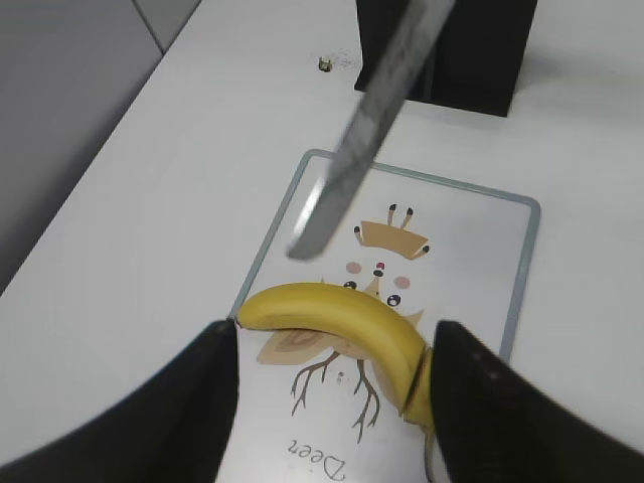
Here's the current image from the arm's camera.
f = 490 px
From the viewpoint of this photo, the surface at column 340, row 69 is 54.8 cm away.
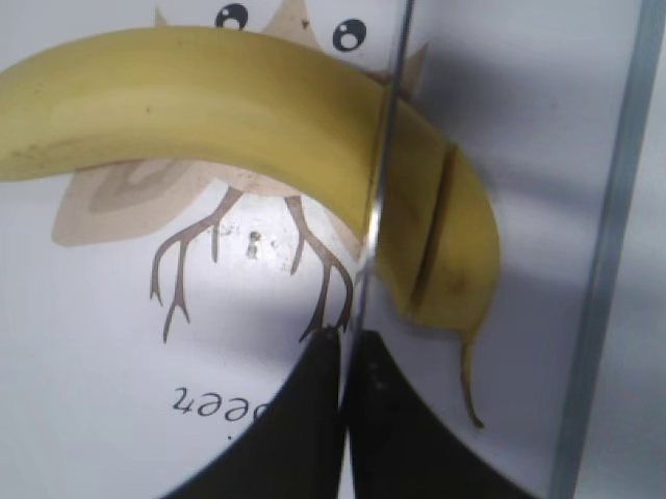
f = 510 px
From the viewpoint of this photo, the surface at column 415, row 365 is 17.0 cm away.
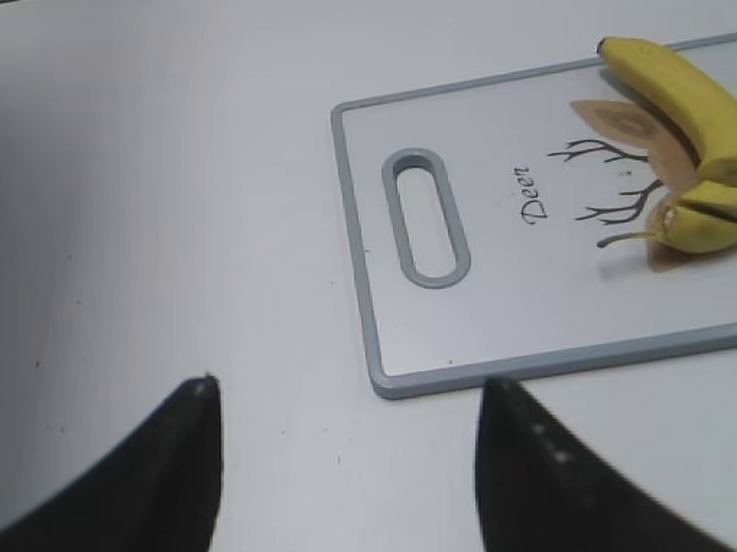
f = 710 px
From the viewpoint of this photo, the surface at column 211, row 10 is 59.2 cm away.
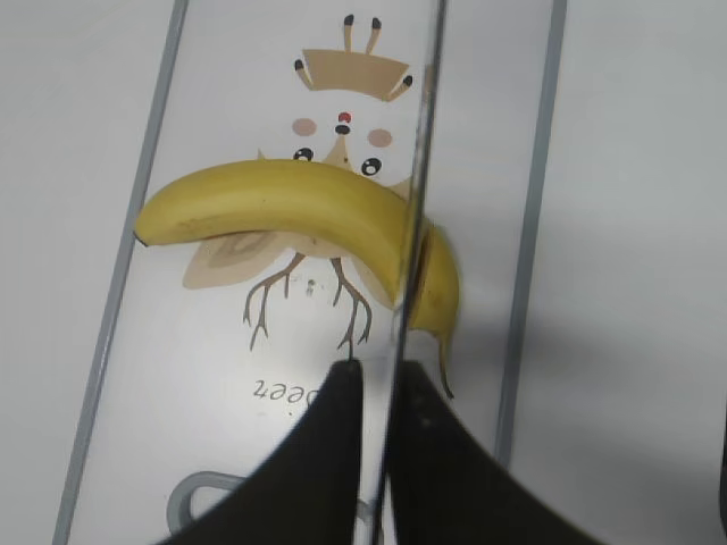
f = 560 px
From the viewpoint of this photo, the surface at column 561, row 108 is 31.6 cm away.
